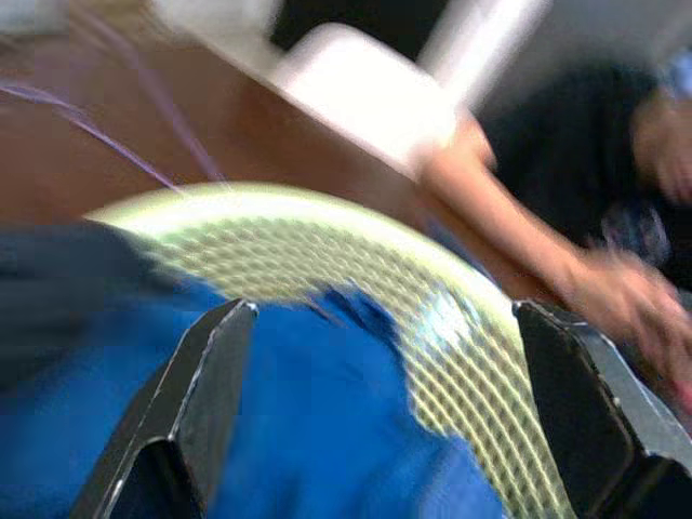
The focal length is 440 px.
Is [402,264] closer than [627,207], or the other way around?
[402,264]

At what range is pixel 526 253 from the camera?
59.6cm

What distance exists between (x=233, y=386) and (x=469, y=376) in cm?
24.5

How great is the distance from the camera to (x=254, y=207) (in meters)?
0.28

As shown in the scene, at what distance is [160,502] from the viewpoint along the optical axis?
2.66 inches

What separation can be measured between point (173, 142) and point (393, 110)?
41.1cm

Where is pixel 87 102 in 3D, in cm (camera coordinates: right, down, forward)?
(-26.7, -15.9, 44.6)

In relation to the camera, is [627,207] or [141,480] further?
[627,207]

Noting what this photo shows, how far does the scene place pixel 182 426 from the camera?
0.07m

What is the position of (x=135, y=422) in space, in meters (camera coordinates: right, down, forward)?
(-0.033, 0.025, 0.067)

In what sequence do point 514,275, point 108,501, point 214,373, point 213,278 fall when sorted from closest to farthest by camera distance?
1. point 108,501
2. point 214,373
3. point 213,278
4. point 514,275

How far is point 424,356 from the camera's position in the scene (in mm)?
317

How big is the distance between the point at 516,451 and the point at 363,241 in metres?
0.17

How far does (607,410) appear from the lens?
0.231ft

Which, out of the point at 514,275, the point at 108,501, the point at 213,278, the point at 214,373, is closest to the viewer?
the point at 108,501

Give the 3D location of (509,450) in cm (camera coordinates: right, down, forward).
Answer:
(10.1, 12.1, 27.8)

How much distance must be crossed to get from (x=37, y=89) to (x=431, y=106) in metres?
0.56

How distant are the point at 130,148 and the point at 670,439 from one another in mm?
456

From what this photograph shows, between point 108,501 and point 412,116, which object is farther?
point 412,116

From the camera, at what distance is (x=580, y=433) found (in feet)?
0.26

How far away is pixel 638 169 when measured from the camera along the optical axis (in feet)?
2.19

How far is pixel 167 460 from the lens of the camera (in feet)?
0.22

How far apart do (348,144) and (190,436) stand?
62.2 cm
